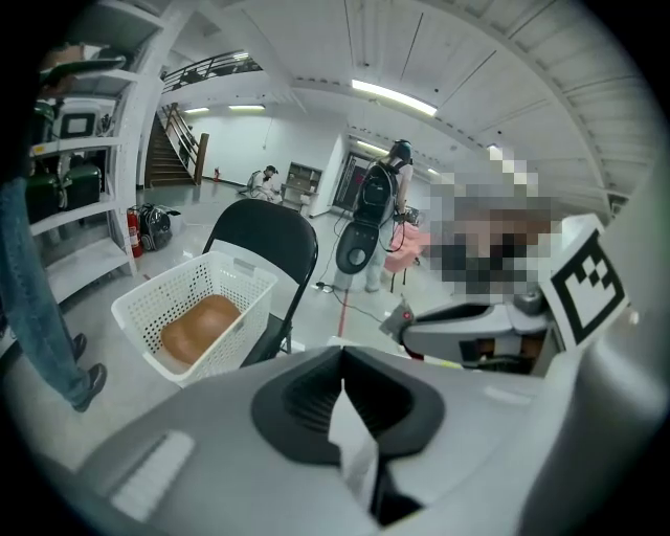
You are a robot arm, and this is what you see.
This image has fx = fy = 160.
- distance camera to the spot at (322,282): 166.1 cm
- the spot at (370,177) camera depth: 107.0 cm
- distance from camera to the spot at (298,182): 365.5 cm
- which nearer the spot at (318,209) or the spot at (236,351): the spot at (236,351)
